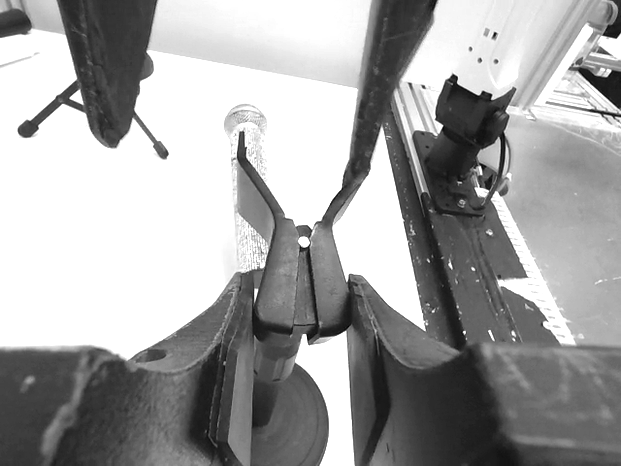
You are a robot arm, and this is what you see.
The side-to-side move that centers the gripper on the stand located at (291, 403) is 0.012 m left.
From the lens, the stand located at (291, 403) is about 0.300 m away.
